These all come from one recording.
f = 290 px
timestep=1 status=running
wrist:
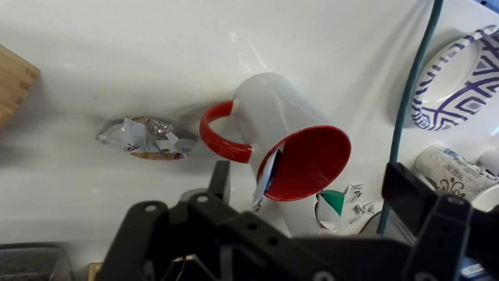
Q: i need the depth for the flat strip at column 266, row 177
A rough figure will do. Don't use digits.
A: two hundred eleven millimetres
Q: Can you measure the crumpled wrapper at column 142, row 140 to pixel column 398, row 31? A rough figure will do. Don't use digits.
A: three hundred two millimetres
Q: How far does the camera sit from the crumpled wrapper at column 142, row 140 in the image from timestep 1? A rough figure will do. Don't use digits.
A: two hundred sixty-nine millimetres
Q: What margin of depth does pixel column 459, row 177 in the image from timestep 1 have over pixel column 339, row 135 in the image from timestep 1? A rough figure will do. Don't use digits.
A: two hundred two millimetres
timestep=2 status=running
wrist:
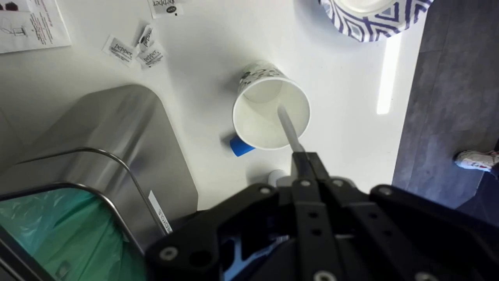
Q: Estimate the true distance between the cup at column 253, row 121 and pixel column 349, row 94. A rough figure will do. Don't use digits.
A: one hundred sixty-eight millimetres
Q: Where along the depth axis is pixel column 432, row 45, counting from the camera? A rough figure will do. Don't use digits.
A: one thousand three hundred eighty-seven millimetres
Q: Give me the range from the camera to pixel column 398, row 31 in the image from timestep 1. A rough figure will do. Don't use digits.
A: three hundred twenty-five millimetres
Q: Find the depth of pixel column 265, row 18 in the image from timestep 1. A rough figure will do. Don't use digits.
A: two hundred seventy millimetres
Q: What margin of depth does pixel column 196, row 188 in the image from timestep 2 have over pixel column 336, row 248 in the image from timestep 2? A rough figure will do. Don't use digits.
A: four hundred twenty-nine millimetres
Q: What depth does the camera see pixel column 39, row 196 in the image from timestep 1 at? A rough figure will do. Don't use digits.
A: three hundred fifteen millimetres
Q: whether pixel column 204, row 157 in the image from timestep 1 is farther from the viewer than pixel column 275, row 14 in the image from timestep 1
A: yes
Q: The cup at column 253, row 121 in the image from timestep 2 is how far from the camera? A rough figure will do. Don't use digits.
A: three hundred seventy-five millimetres
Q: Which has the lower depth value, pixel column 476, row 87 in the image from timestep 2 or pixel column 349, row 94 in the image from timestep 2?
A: pixel column 349, row 94 in the image from timestep 2
